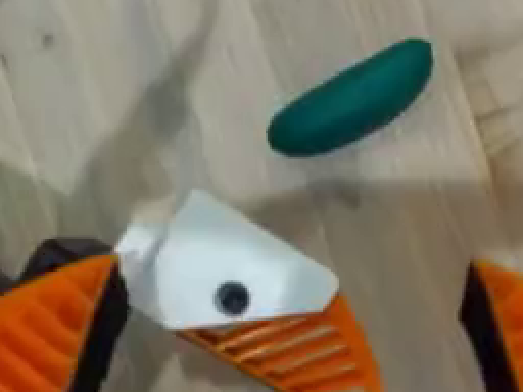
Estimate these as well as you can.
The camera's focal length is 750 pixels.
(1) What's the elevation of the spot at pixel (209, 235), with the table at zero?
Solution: 17.9 centimeters
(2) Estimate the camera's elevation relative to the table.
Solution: 39.4 centimeters
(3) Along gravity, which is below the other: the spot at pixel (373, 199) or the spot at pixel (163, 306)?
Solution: the spot at pixel (373, 199)
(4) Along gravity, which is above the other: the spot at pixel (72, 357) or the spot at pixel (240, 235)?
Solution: the spot at pixel (72, 357)
